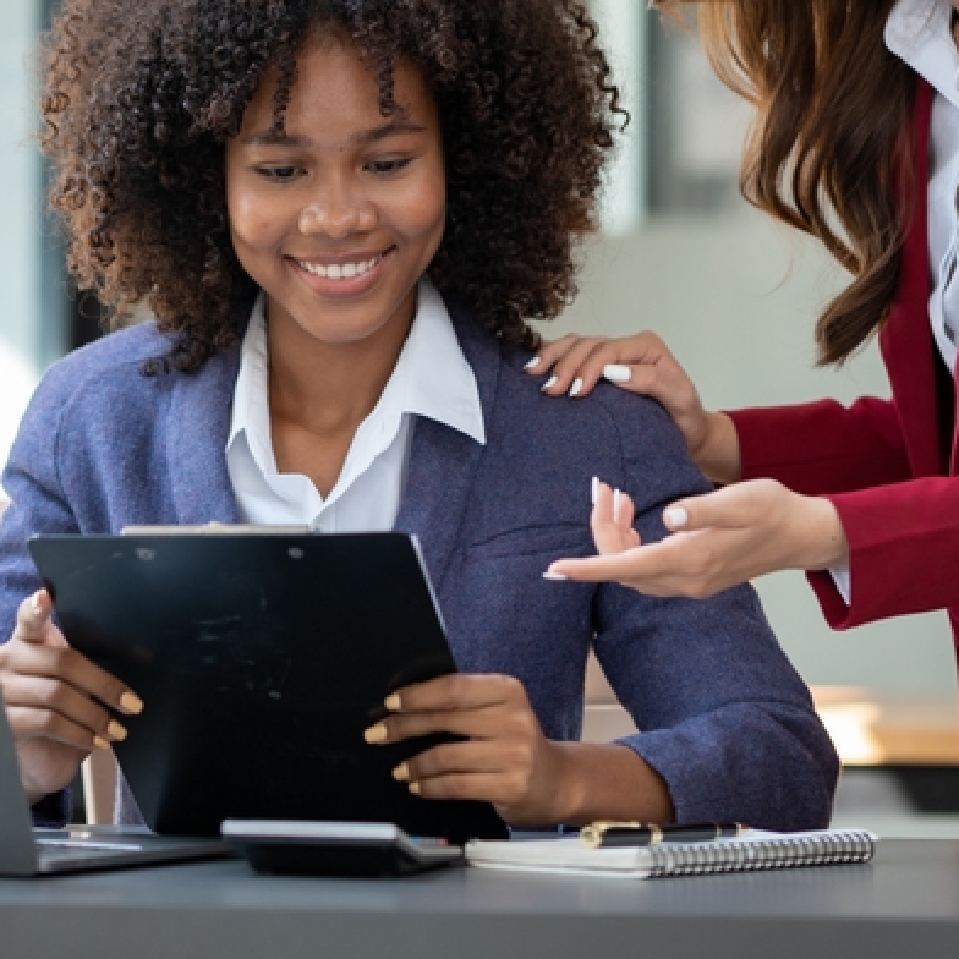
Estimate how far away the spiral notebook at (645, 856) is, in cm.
338.2
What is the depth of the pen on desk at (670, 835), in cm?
341.1
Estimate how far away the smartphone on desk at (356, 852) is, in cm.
335.3
